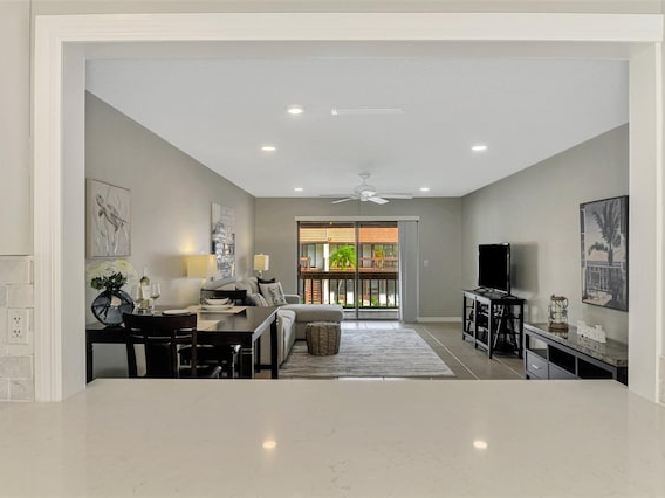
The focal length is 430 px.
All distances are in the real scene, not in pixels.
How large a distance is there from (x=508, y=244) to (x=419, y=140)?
2.40m

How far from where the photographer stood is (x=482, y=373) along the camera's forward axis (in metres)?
4.88

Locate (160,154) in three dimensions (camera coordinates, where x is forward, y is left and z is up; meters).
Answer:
(4.10, 1.64, 0.90)

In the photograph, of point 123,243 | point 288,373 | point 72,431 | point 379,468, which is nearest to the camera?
point 379,468

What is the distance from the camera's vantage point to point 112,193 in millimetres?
3190

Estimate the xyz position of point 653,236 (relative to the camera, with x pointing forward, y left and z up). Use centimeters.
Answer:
(119, -89, 3)

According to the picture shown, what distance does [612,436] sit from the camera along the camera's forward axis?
101cm

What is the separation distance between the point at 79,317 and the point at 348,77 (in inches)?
79.2

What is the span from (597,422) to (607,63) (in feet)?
7.17

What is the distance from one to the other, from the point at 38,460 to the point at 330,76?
2.34 m

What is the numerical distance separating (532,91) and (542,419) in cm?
242

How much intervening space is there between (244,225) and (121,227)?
428cm

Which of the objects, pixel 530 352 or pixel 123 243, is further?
pixel 530 352

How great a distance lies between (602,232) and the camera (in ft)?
12.4

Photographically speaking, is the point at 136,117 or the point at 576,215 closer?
the point at 136,117

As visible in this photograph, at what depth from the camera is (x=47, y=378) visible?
3.97 ft

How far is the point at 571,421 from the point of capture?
110cm

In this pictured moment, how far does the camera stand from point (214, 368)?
3046 mm

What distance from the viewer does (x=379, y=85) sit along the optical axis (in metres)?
2.76

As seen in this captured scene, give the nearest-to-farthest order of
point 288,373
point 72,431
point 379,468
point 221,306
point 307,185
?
point 379,468, point 72,431, point 221,306, point 288,373, point 307,185

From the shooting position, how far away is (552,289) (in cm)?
487

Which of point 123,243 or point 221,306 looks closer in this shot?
point 123,243

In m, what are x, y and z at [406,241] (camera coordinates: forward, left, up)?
(8.56, -1.48, 0.15)
